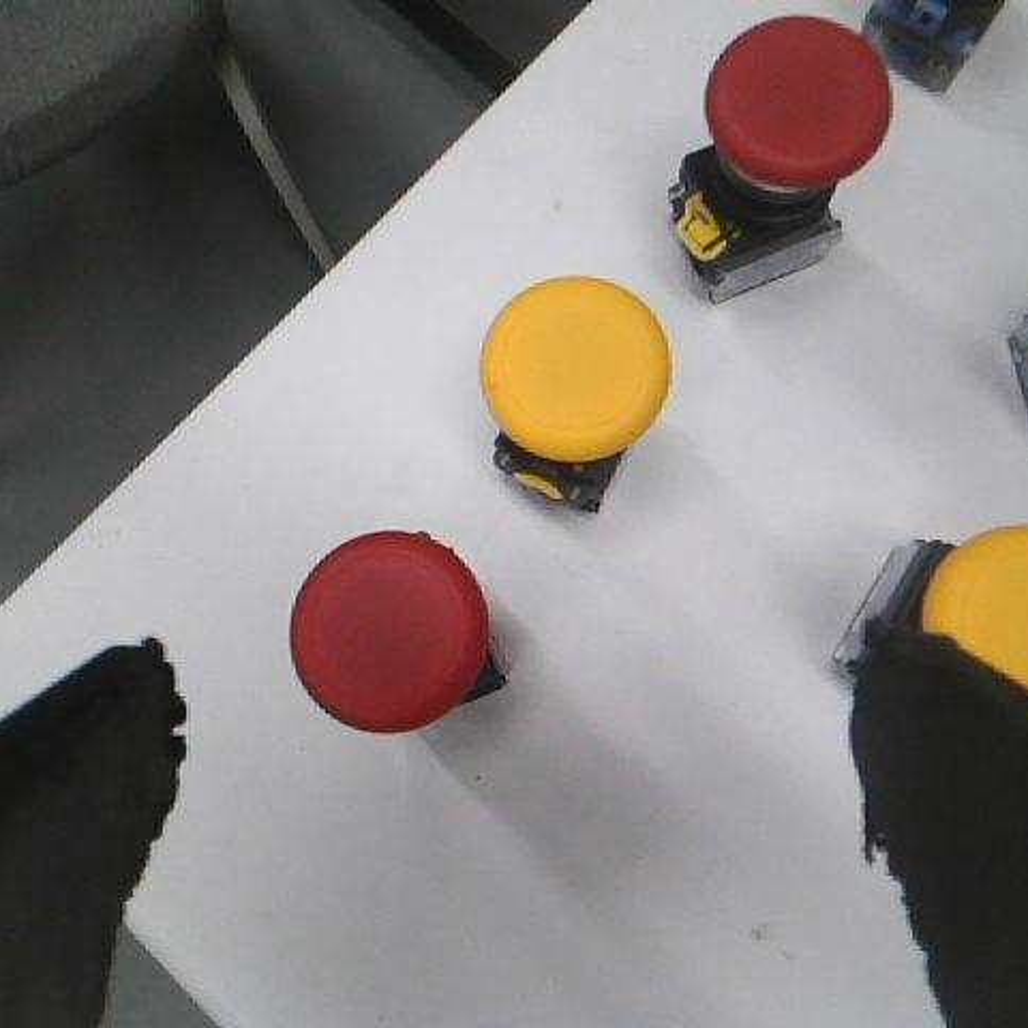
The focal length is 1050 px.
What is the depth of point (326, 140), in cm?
111.2
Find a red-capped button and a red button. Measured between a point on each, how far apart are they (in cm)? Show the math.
Red-capped button: at (799, 95), depth ≈ 21.6 cm
Red button: at (390, 611), depth ≈ 19.9 cm
Gap across the image ≈ 13.2 cm
Depth gap = 21.6 - 19.9 = 1.7 cm
Distance = √(gap across the image² + depth gap²) = √(13.2² + 1.7²) = 13.3 cm
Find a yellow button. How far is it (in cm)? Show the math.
Location: (577, 352)
Opposite edges: (482, 369), (669, 369)
Span in the image = 669 - 482 = 187 px
Real span ≈ 3.7 cm
Distance = focal length · real span / span in the image = 1050 · 3.7 / 187 = 20.8 cm
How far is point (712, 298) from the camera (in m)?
0.281
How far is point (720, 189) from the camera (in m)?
0.244
